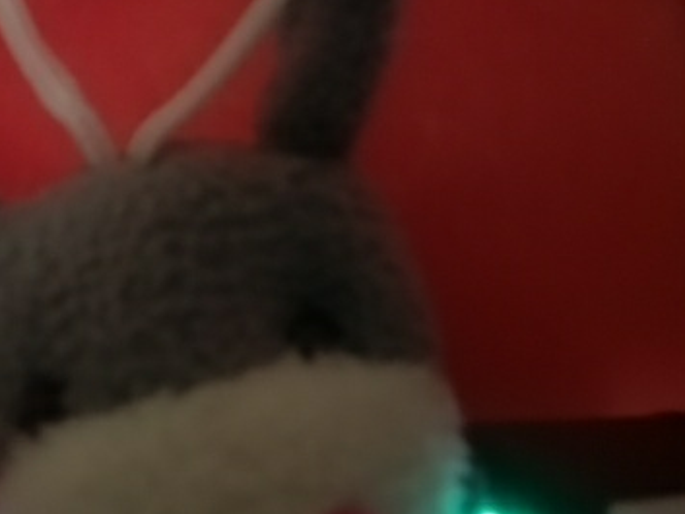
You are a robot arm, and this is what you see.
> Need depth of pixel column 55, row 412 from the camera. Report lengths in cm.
5.8 cm.
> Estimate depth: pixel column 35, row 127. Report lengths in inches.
3.3 in.
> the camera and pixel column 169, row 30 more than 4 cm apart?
Yes.
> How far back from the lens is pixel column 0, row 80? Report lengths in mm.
82 mm.
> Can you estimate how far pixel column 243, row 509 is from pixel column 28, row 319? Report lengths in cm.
2.8 cm.
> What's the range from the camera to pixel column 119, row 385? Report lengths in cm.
5.8 cm.
